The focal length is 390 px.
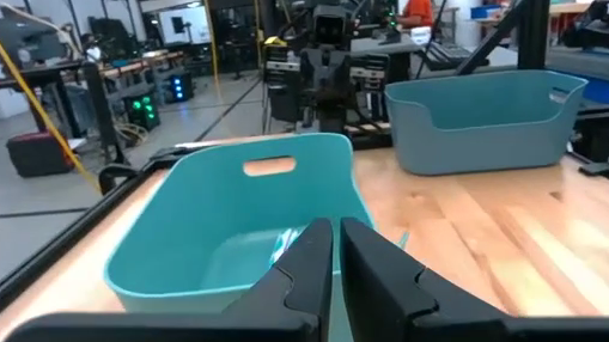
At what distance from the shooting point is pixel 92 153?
3838 millimetres

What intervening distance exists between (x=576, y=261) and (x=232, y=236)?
36.2 cm

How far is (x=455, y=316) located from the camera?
0.187ft

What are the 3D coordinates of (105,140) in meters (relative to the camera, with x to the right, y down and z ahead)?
(-1.819, -0.279, 3.518)

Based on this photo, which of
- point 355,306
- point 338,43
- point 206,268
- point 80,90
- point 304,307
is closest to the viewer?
point 304,307

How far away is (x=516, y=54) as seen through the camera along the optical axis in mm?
735

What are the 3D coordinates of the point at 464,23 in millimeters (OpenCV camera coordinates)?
(2157, -1989, 5227)

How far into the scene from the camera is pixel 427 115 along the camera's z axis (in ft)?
1.788

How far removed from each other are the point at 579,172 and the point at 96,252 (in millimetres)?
673

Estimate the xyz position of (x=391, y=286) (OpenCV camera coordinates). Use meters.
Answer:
(0.015, 0.020, 0.068)

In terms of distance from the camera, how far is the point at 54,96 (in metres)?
3.822

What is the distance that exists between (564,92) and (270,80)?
17.79 inches

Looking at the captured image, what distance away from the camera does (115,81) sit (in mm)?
4580

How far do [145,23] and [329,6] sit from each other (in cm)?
530.6

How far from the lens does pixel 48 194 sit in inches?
124.20

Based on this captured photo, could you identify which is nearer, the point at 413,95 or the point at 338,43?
the point at 338,43

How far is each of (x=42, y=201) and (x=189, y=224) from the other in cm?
328.2

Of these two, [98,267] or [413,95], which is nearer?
[98,267]

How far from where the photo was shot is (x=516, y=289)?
0.347m

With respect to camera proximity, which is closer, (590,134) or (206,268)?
(206,268)

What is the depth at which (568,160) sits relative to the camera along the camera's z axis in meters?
0.595

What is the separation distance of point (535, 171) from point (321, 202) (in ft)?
1.110

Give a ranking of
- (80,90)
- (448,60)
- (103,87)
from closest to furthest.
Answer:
(448,60) < (103,87) < (80,90)
